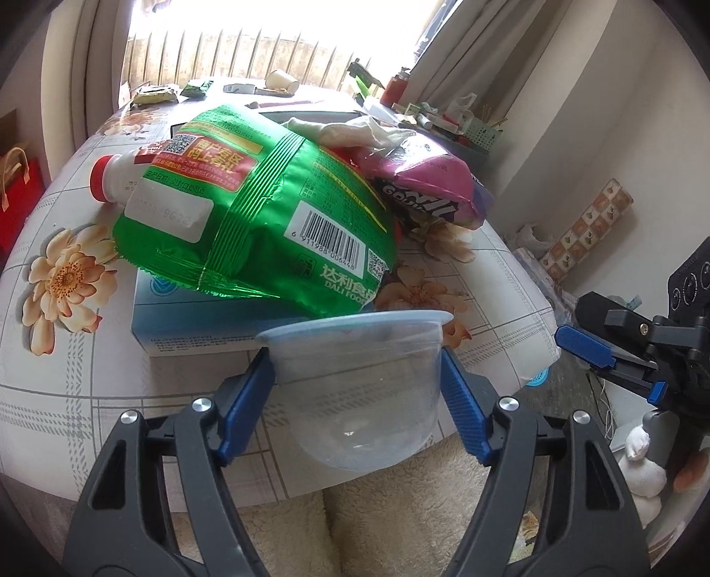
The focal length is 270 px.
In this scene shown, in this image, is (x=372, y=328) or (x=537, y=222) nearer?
(x=372, y=328)

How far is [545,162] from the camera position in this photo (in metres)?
1.064

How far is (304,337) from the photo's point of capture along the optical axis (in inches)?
3.40

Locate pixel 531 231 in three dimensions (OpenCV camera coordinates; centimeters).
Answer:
(103.5, -30.4, 135.9)

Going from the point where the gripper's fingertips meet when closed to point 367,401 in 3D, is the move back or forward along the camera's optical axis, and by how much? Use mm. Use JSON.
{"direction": "back", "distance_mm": 40}

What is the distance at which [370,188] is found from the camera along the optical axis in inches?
7.17

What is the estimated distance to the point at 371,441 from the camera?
0.090 meters

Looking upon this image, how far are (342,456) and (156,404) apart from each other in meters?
0.096

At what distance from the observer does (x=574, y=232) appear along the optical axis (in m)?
1.130

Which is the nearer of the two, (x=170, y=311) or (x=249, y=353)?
(x=170, y=311)

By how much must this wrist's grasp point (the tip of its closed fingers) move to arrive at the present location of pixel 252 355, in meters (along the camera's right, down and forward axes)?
(-0.057, 0.005, 0.008)

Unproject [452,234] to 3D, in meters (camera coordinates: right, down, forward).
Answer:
(0.110, -0.056, 0.298)

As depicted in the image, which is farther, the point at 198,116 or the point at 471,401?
the point at 198,116

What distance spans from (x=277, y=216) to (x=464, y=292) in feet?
0.624

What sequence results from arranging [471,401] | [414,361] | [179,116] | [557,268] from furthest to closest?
[557,268], [179,116], [414,361], [471,401]

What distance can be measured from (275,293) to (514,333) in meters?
0.229

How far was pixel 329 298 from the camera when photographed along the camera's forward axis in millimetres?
112

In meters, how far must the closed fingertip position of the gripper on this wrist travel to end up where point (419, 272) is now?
0.127

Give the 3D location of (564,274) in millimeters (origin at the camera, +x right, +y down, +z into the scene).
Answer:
(1185, -50, 1233)

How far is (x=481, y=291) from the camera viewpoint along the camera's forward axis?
0.251 meters

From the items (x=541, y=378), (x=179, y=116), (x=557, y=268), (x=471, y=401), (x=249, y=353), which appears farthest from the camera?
(x=557, y=268)

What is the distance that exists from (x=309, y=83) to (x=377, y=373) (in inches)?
91.03

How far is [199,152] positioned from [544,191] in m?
1.687

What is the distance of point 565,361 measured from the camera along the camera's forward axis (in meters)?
1.025

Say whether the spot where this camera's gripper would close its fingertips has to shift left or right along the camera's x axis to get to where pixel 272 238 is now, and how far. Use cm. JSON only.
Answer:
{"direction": "left", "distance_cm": 3.4}

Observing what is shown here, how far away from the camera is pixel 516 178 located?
1.129m

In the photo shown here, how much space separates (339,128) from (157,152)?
0.130 metres
